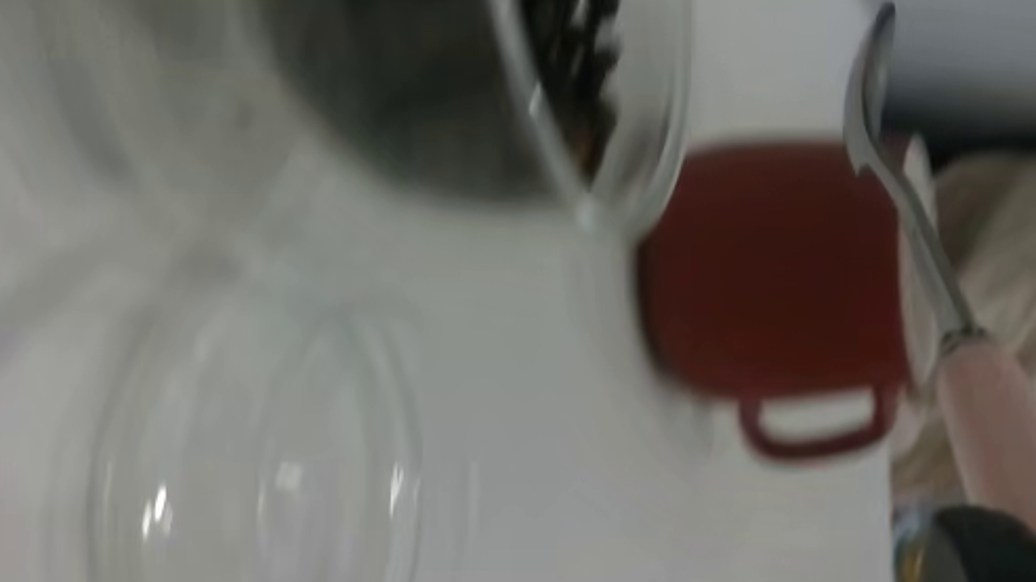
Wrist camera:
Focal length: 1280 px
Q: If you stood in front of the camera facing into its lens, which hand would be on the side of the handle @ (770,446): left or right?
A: left
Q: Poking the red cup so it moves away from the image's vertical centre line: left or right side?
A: left
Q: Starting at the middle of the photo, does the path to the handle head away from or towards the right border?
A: towards
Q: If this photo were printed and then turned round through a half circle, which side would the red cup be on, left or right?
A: left
